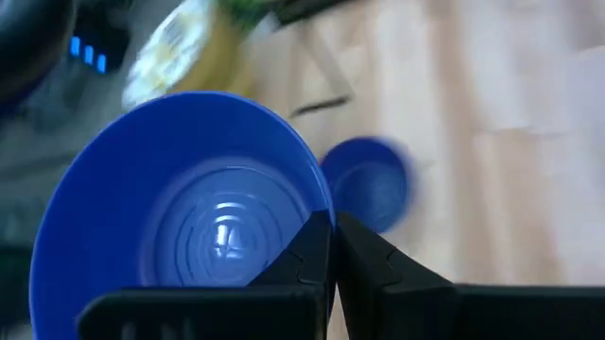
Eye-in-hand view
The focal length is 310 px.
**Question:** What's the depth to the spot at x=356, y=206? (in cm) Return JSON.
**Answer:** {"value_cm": 38.0}

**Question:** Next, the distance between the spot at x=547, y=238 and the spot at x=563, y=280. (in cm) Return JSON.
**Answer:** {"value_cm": 3.7}

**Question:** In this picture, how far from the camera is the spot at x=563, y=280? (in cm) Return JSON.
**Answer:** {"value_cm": 26.2}

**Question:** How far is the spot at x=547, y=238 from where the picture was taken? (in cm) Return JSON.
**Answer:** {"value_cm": 27.8}

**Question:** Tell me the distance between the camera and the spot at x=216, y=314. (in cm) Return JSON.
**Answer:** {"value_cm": 3.6}

